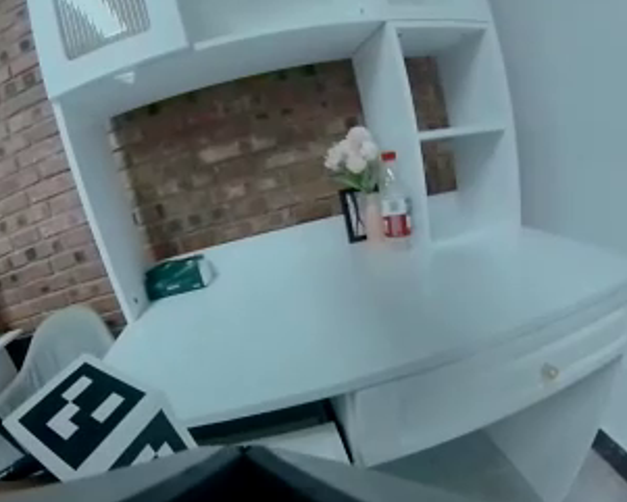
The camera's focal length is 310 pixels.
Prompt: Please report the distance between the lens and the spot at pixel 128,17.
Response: Depth: 0.484 m.

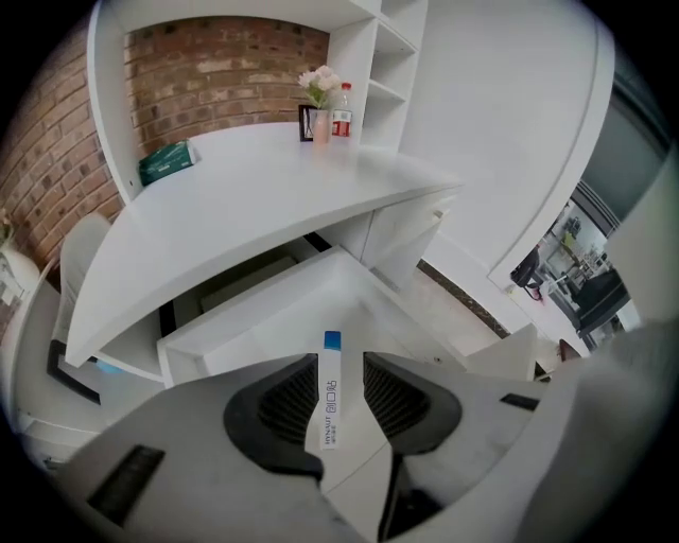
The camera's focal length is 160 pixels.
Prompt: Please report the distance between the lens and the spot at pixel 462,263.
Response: Depth: 0.932 m.

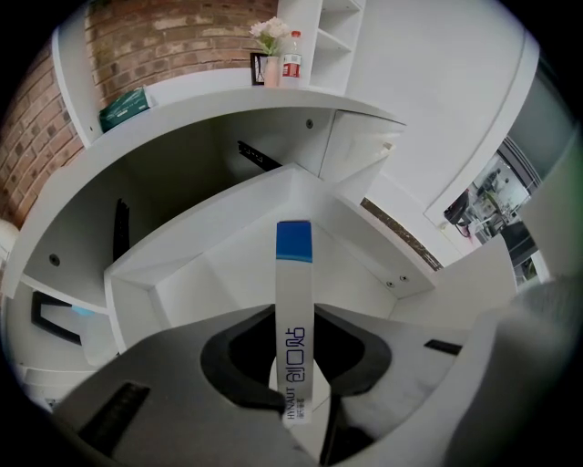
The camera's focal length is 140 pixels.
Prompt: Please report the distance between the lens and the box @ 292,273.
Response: Depth: 0.084 m.

